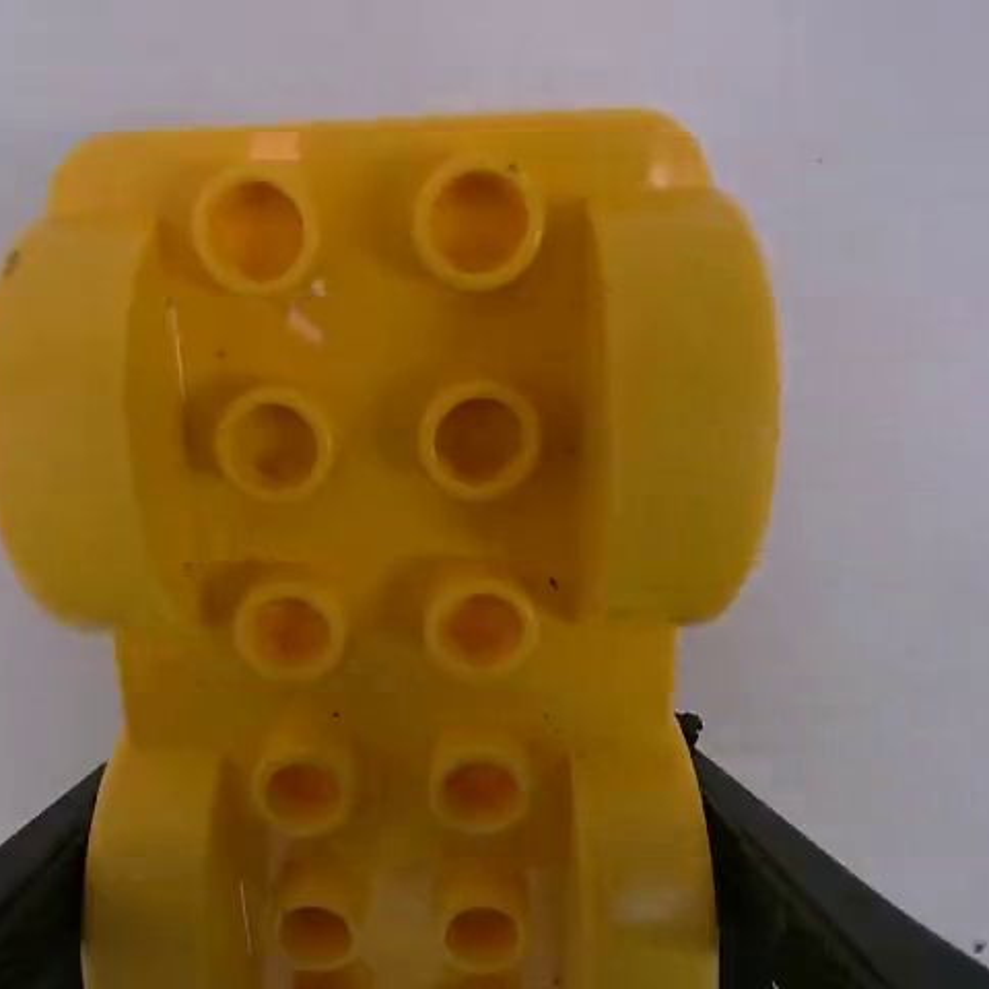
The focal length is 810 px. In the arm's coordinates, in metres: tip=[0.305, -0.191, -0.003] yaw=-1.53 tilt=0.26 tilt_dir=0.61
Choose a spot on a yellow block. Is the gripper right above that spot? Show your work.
Yellow block: pixel (380, 421)
Spot straight below the gripper: (398, 794)
Gap right in the image ≈ 0.002 m
Gap up in the image ≈ 0.046 m
Image right, in the arm's axes = (cos(yaw), sin(yaw)) = (cos(-1.53), sin(-1.53)) = (0.041, -0.999)
Image up, in the arm's axes = (-sin(yaw), cos(yaw)) = (0.999, 0.041)
Move = gap right × image right + gap up × image up = 0.002 × (0.041, -0.999) + 0.046 × (0.999, 0.041) = (0.046, 0.000) m
Goal = tip + move = (0.305, -0.191) + (0.046, 0.000) = (0.351, -0.191) m
Distance to move = √(0.046² + 0.000²) = 0.046 m
Lined up (within 0.02 m)? 0.046 ≥ 0.02, so no
